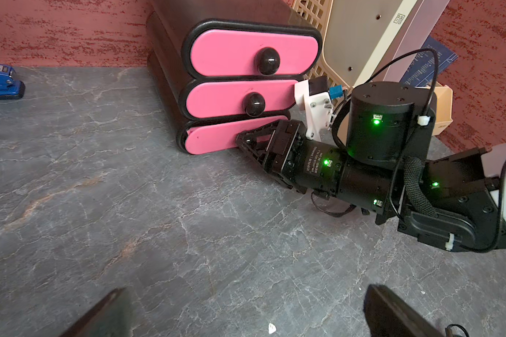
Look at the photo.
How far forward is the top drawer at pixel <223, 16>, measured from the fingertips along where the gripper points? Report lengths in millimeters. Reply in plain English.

231 mm forward.

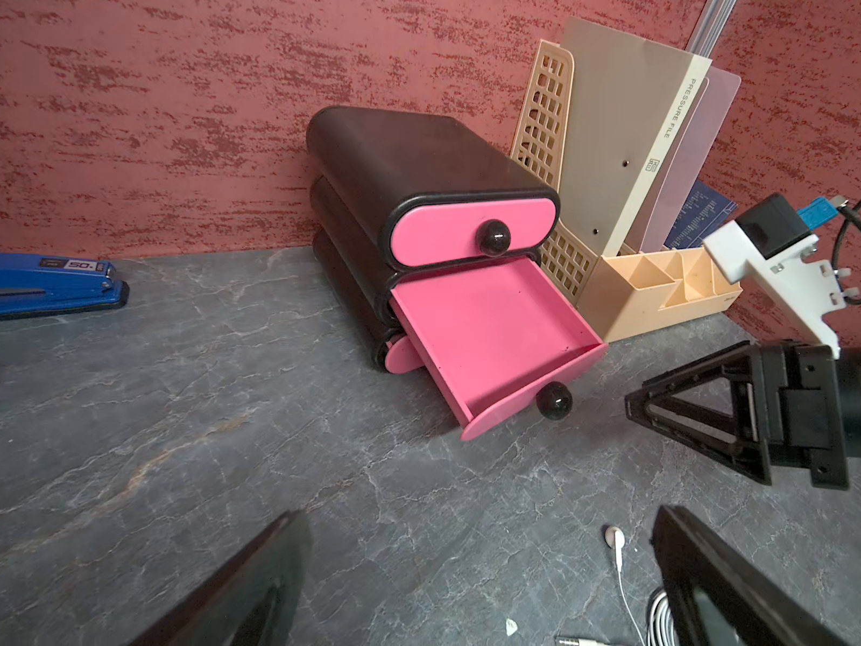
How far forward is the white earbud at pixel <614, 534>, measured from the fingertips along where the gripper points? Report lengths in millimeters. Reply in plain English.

134 mm forward.

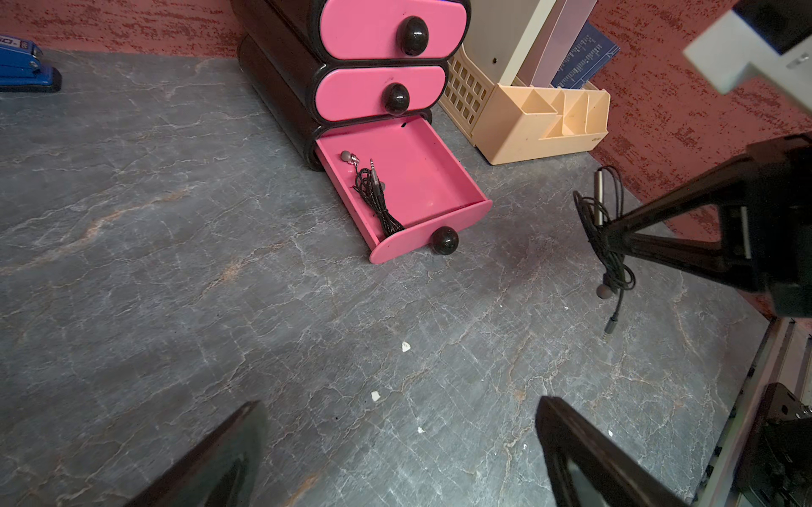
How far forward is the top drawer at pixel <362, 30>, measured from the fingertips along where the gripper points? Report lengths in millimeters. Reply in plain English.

245 mm forward.

